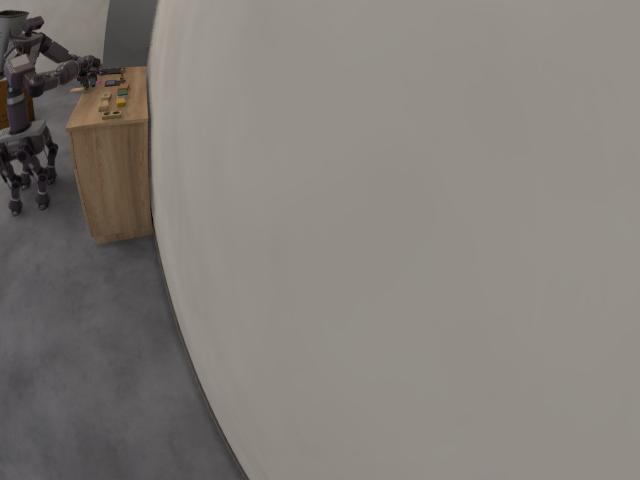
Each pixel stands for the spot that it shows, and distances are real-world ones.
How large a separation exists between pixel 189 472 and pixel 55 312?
1086 mm

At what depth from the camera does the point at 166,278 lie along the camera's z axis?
129.6 centimetres

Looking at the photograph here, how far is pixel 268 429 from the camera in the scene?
0.992ft

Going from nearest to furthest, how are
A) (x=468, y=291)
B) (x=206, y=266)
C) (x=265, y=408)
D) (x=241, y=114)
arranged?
(x=468, y=291) → (x=241, y=114) → (x=265, y=408) → (x=206, y=266)

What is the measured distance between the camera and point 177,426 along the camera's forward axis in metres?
0.93

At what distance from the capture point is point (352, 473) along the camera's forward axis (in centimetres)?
15.5

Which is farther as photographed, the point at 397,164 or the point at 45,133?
the point at 45,133

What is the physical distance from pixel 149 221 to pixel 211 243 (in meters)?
1.54

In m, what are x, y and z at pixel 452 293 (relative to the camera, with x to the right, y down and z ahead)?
(0.044, 0.018, 0.084)

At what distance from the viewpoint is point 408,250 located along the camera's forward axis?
0.315 ft

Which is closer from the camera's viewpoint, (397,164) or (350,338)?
(397,164)

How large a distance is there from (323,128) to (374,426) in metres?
0.16

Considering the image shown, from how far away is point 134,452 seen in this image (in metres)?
0.76

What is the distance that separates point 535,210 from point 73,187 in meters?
2.58

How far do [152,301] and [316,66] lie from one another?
1569mm

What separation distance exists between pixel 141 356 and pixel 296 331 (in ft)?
4.45

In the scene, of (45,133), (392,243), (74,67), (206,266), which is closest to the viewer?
(392,243)

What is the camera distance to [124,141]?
1091 mm

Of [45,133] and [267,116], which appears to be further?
[45,133]

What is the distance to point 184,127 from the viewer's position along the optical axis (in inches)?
15.02

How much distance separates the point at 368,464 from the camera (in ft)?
0.45

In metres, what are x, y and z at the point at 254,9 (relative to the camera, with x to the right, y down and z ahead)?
(-0.050, -0.175, 0.156)

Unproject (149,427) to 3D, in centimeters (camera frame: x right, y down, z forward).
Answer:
(-75.9, 83.5, 87.3)
